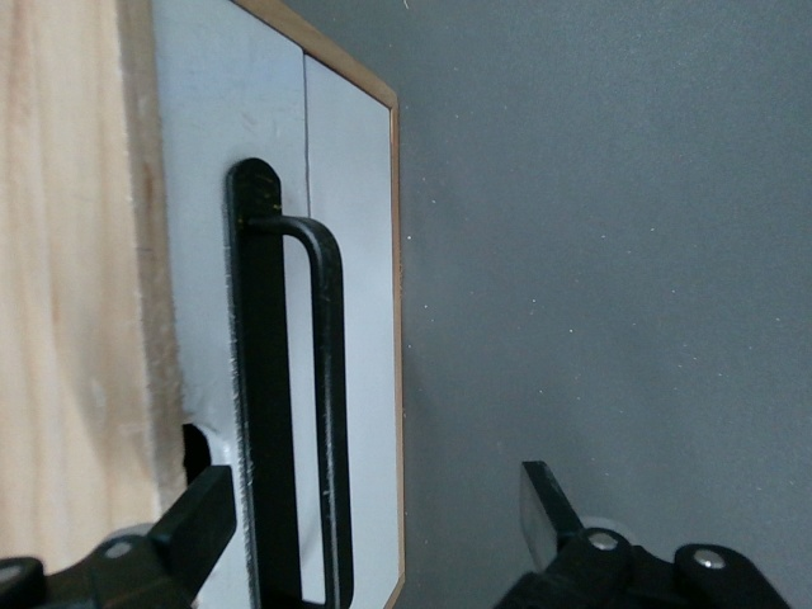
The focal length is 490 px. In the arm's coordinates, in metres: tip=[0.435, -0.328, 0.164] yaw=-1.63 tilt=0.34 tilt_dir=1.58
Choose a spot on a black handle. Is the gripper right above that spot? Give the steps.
Black handle: pixel (286, 406)
Where the gripper would land: (479, 375)
Gap right in the picture ~ -0.048 m
Gap up in the picture ~ 0.020 m, after correcting for the viewing angle (in raw pixels, the point is below the landing spot)
Picture right, in the arm's axes = (cos(yaw), sin(yaw)) = (cos(-1.63), sin(-1.63)) = (-0.059, -0.998)
Picture up, in the arm's axes = (-sin(yaw), cos(yaw)) = (0.998, -0.059)
Move = gap right * picture right + gap up * picture up = -0.048 * (-0.059, -0.998) + 0.020 * (0.998, -0.059) = (0.023, 0.047) m
Target = tip + move = (0.435, -0.328) + (0.023, 0.047) = (0.458, -0.281) m
Length of the move = sqrt(0.023**2 + 0.047**2) = 0.052 m
Lined up (within 0.02 m)? 0.052 >= 0.02, so no
